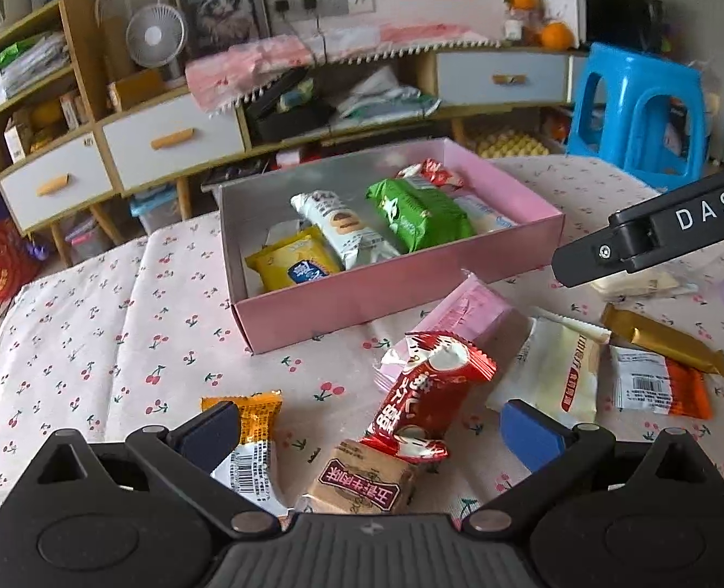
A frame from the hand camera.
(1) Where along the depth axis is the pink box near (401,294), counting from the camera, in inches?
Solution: Its depth is about 10.7 in.
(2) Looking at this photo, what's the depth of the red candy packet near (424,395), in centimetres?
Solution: The depth is 18.1 cm.
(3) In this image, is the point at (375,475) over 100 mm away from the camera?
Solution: yes
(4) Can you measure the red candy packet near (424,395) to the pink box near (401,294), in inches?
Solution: That's roughly 4.0 in.
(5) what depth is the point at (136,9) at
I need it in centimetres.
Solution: I'd say 81.8 cm.
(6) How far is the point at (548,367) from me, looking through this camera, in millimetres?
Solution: I'd estimate 212 mm.
